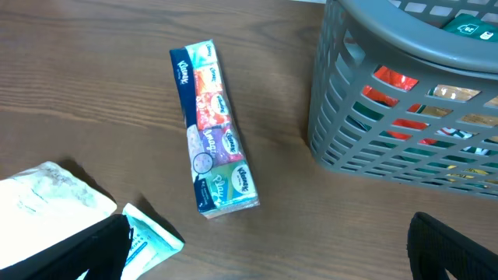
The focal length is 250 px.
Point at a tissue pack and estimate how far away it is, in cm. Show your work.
Position in the image: (222, 177)
Edges: (186, 135), (234, 122)
Size in pixels = sqrt((234 - 186)^2 + (135 - 122)^2) = 50 px
Real size: about 6.5 cm
Distance = focal length * real size / size in pixels = 250 * 6.5 / 50 = 32.5 cm
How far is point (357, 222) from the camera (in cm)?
34.6
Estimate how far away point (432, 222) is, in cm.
7.9
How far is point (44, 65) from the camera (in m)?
0.449
